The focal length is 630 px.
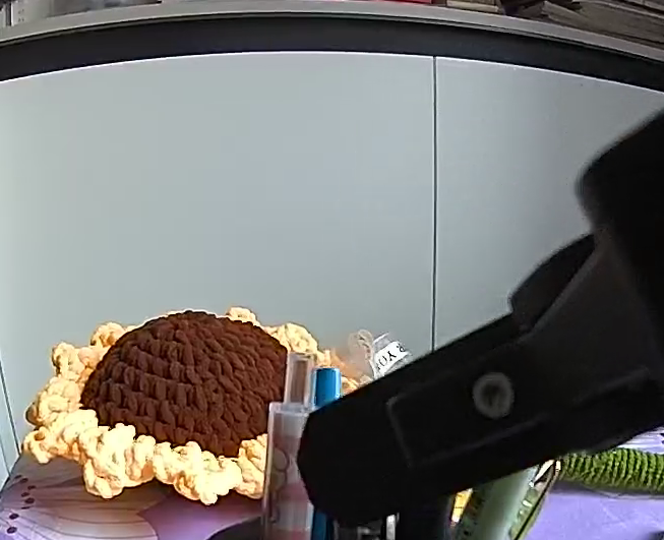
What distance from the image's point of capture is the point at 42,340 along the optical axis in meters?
0.655

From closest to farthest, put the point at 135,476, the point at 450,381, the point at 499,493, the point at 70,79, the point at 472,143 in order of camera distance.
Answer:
the point at 450,381 → the point at 499,493 → the point at 135,476 → the point at 70,79 → the point at 472,143

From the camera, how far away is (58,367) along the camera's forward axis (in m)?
0.381

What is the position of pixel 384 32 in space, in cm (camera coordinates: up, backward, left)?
(29.0, -71.2, -5.9)

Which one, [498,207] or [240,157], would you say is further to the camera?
[498,207]

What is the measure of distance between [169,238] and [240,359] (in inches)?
14.14

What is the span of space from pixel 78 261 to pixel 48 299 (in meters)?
0.055

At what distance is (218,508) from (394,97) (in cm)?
52.5

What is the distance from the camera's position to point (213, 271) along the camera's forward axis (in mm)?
687

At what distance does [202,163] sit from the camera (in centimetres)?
66.6

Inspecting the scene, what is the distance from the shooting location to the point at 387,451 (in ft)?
0.253

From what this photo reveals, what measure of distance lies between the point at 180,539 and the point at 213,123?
481mm

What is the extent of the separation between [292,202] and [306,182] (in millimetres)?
28

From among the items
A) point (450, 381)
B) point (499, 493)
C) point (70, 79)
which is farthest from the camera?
point (70, 79)

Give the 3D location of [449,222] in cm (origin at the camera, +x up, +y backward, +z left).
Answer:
(6.0, -74.1, -13.9)

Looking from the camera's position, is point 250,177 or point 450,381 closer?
point 450,381

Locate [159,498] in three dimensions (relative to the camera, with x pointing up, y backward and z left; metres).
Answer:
(-0.124, -0.324, 0.099)

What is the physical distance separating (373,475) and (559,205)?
756 millimetres

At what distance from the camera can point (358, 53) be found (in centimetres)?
68.5

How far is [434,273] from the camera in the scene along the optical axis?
747 mm

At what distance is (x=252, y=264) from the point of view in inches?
27.41

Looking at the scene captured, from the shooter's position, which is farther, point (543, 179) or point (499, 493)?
point (543, 179)

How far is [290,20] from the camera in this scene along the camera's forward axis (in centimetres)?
68.7
